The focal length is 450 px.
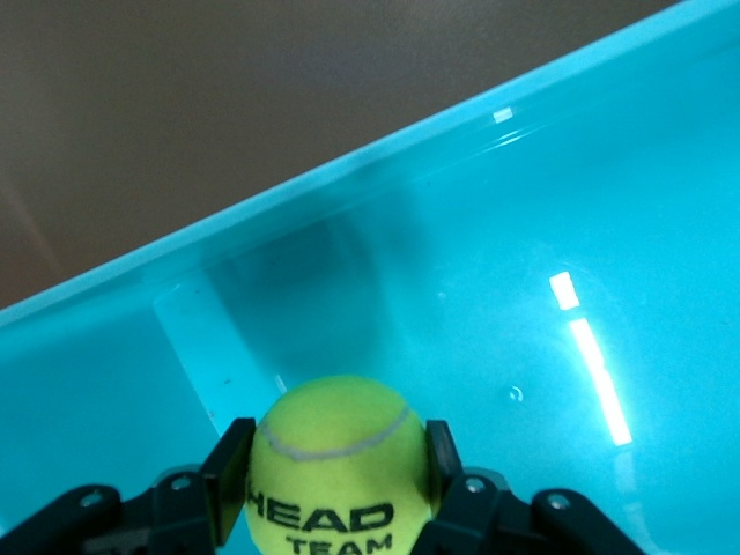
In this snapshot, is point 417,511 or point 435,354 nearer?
point 417,511

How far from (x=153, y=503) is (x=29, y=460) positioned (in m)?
0.073

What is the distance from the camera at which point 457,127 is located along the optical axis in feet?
0.560

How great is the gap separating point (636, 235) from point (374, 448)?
0.478 ft

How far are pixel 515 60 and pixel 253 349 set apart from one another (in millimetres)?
177

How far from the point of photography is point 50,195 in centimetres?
21.9

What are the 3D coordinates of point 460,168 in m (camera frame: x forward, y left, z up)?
(0.192, -0.038, 0.048)

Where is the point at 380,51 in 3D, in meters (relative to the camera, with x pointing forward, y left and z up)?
(0.184, -0.003, 0.094)

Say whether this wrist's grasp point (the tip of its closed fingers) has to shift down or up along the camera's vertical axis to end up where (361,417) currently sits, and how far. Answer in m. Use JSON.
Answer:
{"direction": "up", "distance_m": 0.019}

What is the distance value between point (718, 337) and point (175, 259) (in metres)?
0.230

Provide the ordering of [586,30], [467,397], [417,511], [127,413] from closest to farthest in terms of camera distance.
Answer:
[417,511] < [586,30] < [127,413] < [467,397]

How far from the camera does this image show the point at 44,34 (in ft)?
0.655

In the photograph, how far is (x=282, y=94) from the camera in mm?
193

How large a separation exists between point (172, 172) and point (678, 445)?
27.2cm

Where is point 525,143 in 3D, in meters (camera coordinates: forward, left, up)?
(0.186, -0.064, 0.057)

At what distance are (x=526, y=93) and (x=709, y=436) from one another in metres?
0.180

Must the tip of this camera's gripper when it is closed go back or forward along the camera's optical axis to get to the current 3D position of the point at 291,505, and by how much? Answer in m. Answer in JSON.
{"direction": "back", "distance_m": 0.044}

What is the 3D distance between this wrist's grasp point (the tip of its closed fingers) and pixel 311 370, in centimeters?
6.6

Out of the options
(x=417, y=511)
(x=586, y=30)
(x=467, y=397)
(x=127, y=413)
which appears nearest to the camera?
(x=417, y=511)

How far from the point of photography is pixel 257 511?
127mm

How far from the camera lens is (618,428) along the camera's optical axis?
0.213 meters

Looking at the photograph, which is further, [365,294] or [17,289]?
[17,289]

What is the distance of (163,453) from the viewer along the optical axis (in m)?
0.203

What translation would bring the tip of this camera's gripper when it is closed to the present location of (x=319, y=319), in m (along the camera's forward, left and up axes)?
(0.054, 0.015, 0.040)

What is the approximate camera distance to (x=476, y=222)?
0.646 ft

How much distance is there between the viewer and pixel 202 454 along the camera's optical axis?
22.5 centimetres

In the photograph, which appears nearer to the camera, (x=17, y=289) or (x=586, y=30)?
(x=586, y=30)
